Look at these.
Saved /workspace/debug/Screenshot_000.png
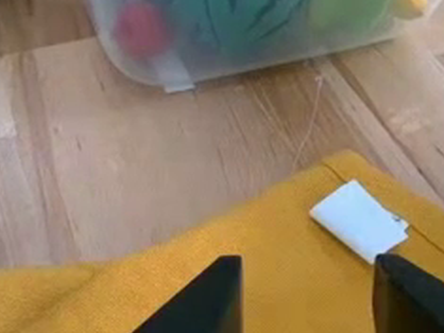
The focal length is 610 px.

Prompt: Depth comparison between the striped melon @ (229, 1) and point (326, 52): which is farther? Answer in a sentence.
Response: Of the striped melon @ (229, 1) and point (326, 52), the one sitting further away is point (326, 52).

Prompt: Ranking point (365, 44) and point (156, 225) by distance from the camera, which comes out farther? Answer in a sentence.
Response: Depth comparison of point (365, 44) and point (156, 225): the farther is point (365, 44).

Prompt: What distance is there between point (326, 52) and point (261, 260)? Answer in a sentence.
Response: The Euclidean distance from point (326, 52) to point (261, 260) measures 0.118 metres.

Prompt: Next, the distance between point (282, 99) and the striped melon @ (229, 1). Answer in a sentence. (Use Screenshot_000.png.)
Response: The real-world distance between point (282, 99) and the striped melon @ (229, 1) is approximately 0.047 metres.

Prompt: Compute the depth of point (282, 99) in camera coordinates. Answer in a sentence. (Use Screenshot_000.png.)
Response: Judging by eye, point (282, 99) is 0.251 metres from the camera.

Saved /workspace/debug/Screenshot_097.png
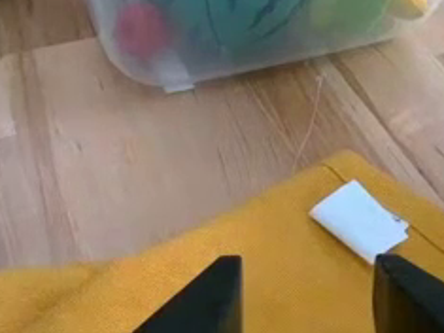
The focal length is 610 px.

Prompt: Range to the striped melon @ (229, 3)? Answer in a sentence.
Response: Measured from the camera, the striped melon @ (229, 3) is 0.224 metres away.

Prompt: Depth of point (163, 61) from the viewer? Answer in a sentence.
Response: Point (163, 61) sits 0.242 metres from the camera.

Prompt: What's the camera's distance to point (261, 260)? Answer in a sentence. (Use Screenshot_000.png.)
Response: The distance between the camera and point (261, 260) comes out to 0.180 metres.

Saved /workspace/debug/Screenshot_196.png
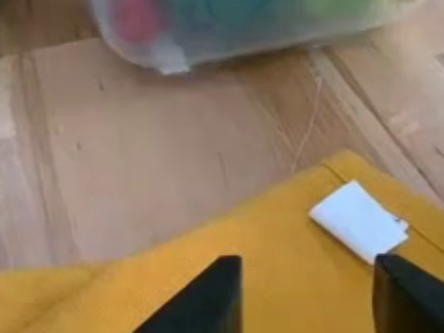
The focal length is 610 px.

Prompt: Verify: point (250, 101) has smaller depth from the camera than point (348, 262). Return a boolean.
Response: false

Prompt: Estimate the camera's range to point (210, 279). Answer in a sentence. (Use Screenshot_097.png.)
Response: Point (210, 279) is at a depth of 0.095 metres.

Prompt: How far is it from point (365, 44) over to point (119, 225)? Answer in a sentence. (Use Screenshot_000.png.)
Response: The segment joining point (365, 44) and point (119, 225) has a length of 0.137 metres.

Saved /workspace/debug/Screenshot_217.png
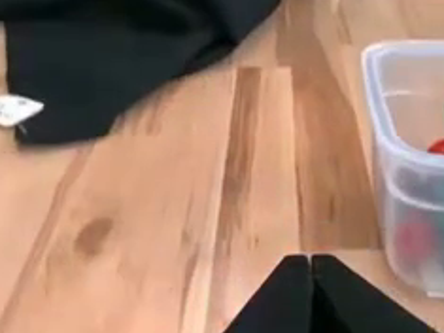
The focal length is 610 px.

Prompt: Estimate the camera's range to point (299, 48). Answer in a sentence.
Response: In camera coordinates, point (299, 48) has a depth of 0.541 metres.

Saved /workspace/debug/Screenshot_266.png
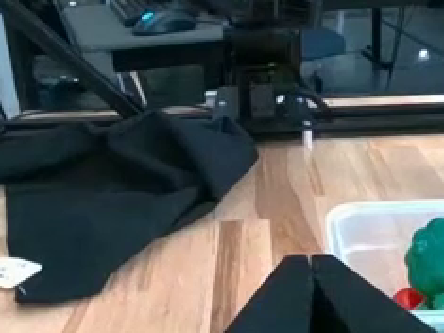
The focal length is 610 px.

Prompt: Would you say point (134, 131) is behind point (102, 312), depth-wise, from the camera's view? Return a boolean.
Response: true

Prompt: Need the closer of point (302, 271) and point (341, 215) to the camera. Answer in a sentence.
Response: Comparing point (302, 271) and point (341, 215), the smaller distance from the camera belongs to point (302, 271).

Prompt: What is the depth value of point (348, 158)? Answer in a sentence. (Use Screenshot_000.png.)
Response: Judging by eye, point (348, 158) is 0.211 metres from the camera.

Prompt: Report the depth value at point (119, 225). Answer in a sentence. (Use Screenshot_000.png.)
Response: The range from the camera to point (119, 225) is 0.205 metres.

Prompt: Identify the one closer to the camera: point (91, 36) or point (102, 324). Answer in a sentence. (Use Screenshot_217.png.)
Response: Of point (91, 36) and point (102, 324), the shallower in depth is point (102, 324).

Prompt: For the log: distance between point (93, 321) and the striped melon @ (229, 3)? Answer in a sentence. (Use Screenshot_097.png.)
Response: From point (93, 321) to the striped melon @ (229, 3) it is 0.121 metres.

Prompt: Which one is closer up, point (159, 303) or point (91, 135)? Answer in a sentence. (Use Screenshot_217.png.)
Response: Looking at point (159, 303) and point (91, 135), the camera sits closer to point (159, 303).

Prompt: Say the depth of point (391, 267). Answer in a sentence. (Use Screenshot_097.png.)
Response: The distance between the camera and point (391, 267) comes out to 0.098 metres.

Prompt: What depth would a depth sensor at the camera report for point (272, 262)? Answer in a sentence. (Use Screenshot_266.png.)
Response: The picture puts point (272, 262) at a depth of 0.484 metres.

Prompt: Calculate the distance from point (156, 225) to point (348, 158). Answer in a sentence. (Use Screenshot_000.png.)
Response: The distance from point (156, 225) to point (348, 158) is 0.069 metres.

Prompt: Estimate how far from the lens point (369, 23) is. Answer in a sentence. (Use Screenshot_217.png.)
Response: Relative to the camera, point (369, 23) sits at a depth of 0.588 metres.

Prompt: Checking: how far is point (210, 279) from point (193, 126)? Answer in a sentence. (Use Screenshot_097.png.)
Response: The Euclidean distance from point (210, 279) to point (193, 126) measures 0.147 metres.

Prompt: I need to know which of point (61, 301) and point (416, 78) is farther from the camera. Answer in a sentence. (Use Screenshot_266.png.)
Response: Comparing how far point (61, 301) and point (416, 78) are from the camera, the farther is point (416, 78).

